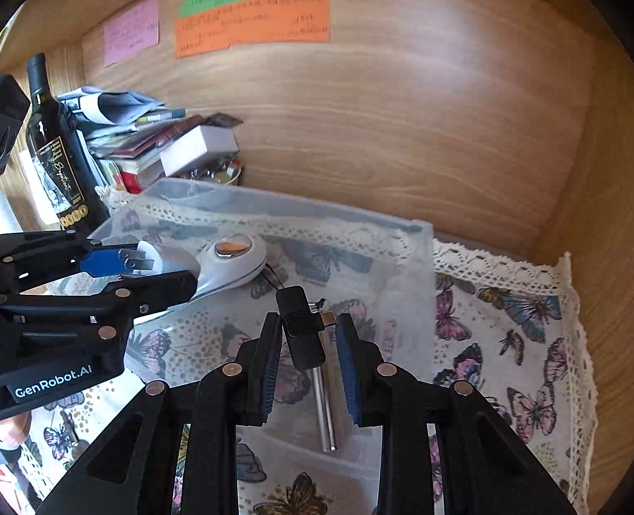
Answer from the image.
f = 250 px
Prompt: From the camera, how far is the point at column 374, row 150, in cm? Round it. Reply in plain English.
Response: The camera's distance to the point at column 374, row 150 comes out to 27 centimetres.

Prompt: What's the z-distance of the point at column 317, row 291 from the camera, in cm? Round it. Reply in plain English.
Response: The z-distance from the camera to the point at column 317, row 291 is 22 centimetres.

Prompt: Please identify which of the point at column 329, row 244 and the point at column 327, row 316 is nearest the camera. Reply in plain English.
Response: Depth-wise, of the point at column 329, row 244 and the point at column 327, row 316, the nearer is the point at column 327, row 316.

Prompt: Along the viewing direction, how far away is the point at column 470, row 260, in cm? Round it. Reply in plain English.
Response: The distance from the camera to the point at column 470, row 260 is 23 centimetres.

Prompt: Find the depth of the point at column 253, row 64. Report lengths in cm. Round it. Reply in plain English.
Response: From the look of it, the point at column 253, row 64 is 23 centimetres from the camera.

